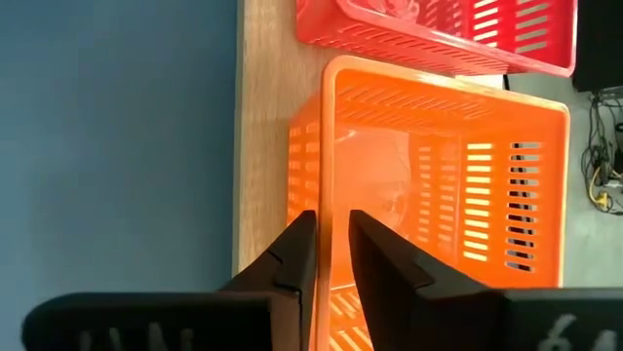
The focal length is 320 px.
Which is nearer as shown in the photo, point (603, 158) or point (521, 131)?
point (521, 131)

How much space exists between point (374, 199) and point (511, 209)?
0.078 metres

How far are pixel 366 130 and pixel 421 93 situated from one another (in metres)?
0.058

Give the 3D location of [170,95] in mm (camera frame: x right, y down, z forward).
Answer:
(-79, -45, 177)

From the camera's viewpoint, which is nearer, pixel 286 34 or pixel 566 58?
pixel 286 34

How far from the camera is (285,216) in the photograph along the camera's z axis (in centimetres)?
16.3

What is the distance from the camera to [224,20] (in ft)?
0.617

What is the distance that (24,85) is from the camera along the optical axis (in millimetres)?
148

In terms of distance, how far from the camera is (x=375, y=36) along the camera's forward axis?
14.6cm

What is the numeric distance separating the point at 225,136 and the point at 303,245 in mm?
131

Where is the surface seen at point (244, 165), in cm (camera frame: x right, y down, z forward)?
(-3.3, -0.5, 15.5)

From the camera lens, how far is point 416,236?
0.210m

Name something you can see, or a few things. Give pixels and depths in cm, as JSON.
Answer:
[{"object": "orange basket", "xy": [429, 195], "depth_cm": 20.9}]

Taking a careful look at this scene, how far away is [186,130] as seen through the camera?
0.600 ft

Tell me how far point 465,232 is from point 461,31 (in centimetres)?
13.9

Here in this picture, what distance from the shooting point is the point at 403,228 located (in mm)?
206

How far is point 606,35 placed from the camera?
1.851m

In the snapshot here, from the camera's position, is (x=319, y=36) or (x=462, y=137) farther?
(x=462, y=137)
